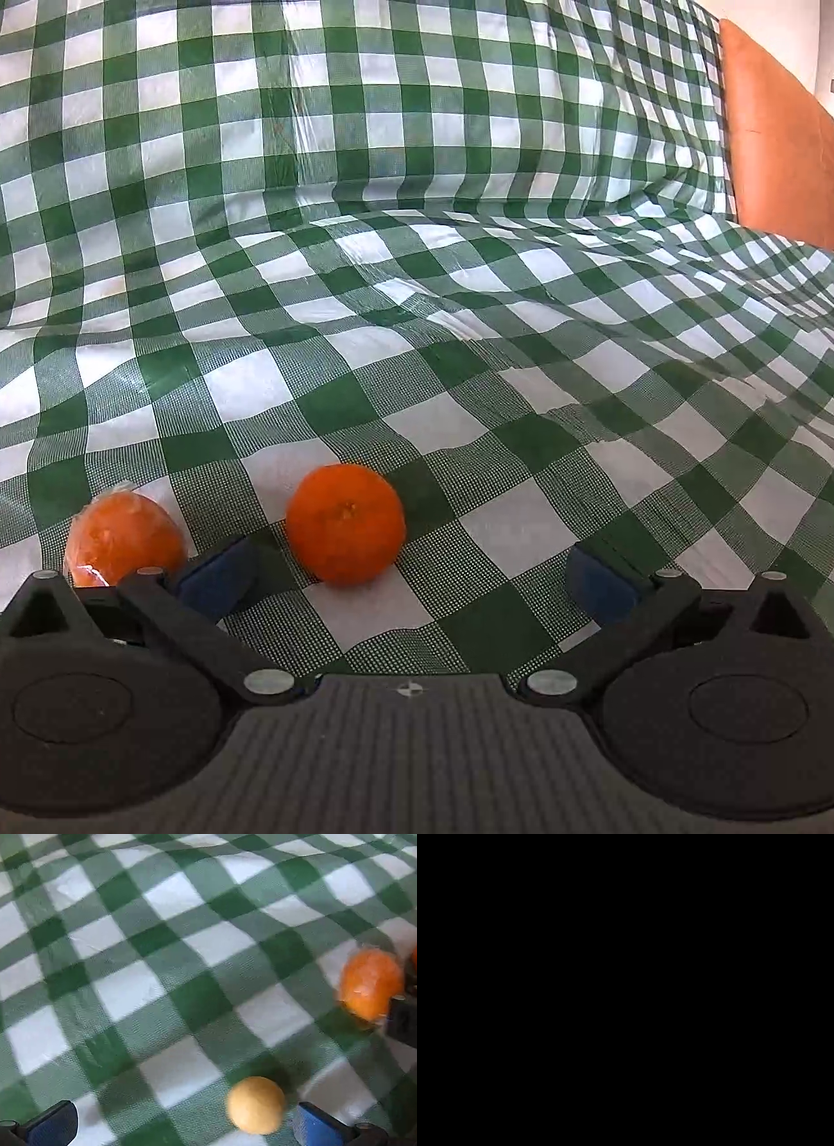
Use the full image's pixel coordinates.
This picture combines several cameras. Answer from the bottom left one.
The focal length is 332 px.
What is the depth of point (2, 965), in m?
0.21
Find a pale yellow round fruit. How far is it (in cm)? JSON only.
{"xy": [256, 1105], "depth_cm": 13.8}
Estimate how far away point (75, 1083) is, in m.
0.17
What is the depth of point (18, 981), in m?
0.20
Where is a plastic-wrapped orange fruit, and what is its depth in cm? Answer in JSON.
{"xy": [371, 988], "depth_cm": 15.5}
